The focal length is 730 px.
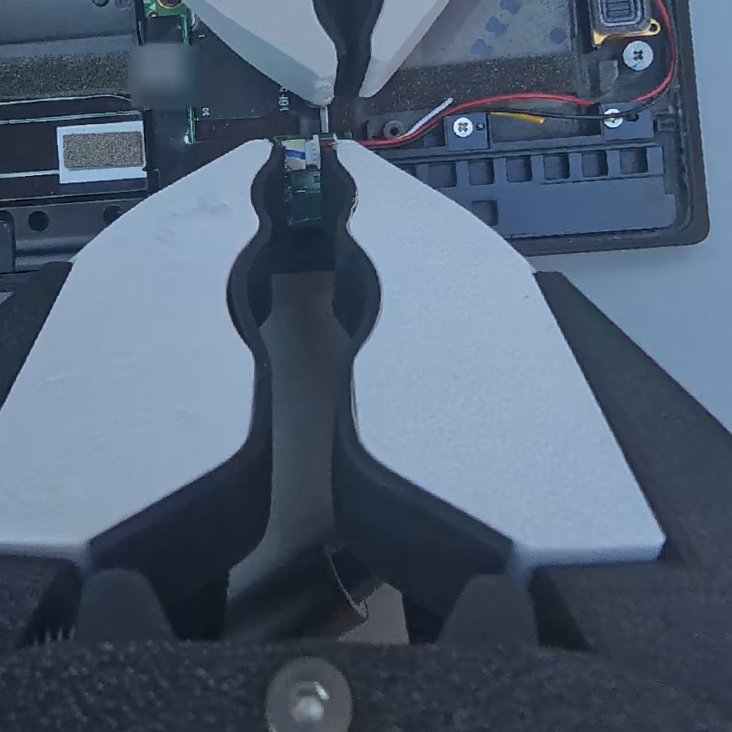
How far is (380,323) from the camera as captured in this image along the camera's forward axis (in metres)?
0.088

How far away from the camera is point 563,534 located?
72 millimetres

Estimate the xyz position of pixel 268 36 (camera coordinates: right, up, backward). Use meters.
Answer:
(-0.016, 0.054, -0.108)

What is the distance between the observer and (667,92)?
14.6cm

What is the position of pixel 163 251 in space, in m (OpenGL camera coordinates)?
(-0.027, 0.016, -0.095)

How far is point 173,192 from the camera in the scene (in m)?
0.104

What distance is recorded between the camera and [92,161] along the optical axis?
13.6cm

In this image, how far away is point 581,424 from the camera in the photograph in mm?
80

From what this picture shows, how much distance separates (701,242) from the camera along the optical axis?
0.155 meters

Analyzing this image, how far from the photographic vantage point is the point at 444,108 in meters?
0.142

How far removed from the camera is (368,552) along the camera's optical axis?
0.082 m
